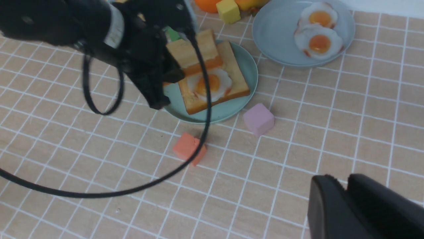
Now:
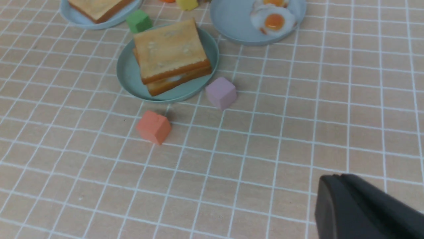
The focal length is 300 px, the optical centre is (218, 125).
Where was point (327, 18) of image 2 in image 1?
[377, 43]
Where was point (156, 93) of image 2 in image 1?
[193, 112]
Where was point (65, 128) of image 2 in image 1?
[106, 138]
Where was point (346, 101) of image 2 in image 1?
[389, 141]
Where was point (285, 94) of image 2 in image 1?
[325, 126]
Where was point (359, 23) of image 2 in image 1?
[412, 52]
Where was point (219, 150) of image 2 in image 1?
[252, 179]
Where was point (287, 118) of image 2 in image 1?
[325, 153]
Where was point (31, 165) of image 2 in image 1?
[72, 171]
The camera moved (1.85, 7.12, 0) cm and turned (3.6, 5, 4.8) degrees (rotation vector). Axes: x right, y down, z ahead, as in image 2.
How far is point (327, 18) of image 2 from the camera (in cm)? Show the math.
Same point in image 1: (377, 43)
Lens distortion: small
Without the rotation = (377, 43) rotated by (-3.6, -5, -4.8) degrees = (337, 55)
Shift in y = 55 − 18 = 37 px
Pixels from centre = 55 − 125 = -70 px
Depth = (focal length × move down − pixels from centre × move ahead) / shift = (300 × 7.12 − (-70) × 0) / 37 = (2136 − 0) / 37 = 2136 / 37 = 57.7 cm
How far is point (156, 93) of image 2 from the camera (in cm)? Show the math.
Same point in image 1: (193, 112)
Lens distortion: small
Without the rotation = (193, 112) rotated by (-3.6, -5, -4.8) degrees = (166, 134)
Shift in y = 134 − 93 = 41 px
Pixels from centre = 134 − 125 = 9 px
Depth = (focal length × move down − pixels from centre × move ahead) / shift = (300 × 7.12 − 9 × 0) / 41 = (2136 − 0) / 41 = 2136 / 41 = 52.1 cm
